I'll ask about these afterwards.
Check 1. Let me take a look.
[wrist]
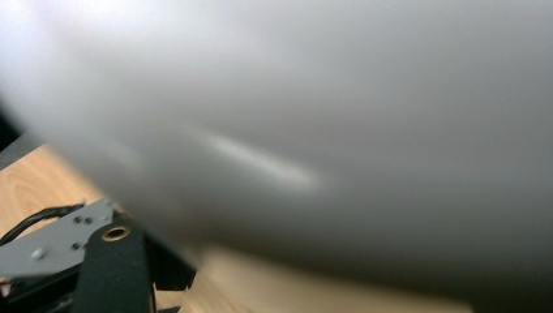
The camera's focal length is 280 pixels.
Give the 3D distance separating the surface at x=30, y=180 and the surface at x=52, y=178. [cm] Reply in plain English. A string stretched from the surface at x=30, y=180 to the surface at x=52, y=178 would measure 2.4 centimeters.
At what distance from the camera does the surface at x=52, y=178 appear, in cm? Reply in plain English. In camera coordinates, the surface at x=52, y=178 has a depth of 34.7 centimeters.
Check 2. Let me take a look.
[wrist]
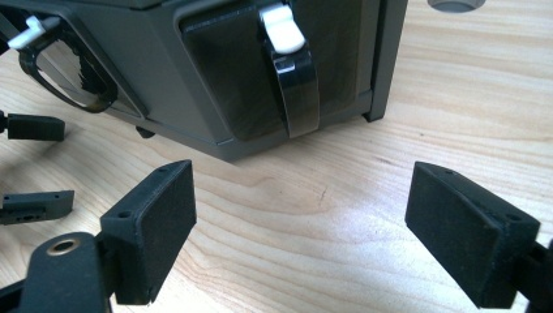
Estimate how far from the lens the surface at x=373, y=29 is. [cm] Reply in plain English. Looking through the camera, the surface at x=373, y=29 is about 15.3 centimeters away.
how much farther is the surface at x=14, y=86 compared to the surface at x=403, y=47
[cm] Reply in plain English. The camera's distance to the surface at x=14, y=86 is greater than its distance to the surface at x=403, y=47 by 9.6 centimeters.
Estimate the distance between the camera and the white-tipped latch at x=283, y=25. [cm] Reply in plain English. The white-tipped latch at x=283, y=25 appears at a camera distance of 11.8 centimeters.
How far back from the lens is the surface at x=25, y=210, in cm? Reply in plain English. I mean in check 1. Looking through the camera, the surface at x=25, y=210 is about 32.1 centimeters away.
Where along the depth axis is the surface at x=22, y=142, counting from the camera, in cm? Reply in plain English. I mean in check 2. From the lens, the surface at x=22, y=142 is about 28.8 centimeters away.
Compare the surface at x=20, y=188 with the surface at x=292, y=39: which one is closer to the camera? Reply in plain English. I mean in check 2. Between the surface at x=20, y=188 and the surface at x=292, y=39, the lens is nearest to the surface at x=292, y=39.
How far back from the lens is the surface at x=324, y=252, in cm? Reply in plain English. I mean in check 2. The estimated depth of the surface at x=324, y=252 from the camera is 17.2 centimeters.
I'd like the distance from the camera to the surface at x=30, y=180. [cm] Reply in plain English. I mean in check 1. Judging by eye, the surface at x=30, y=180 is 34.2 centimeters from the camera.
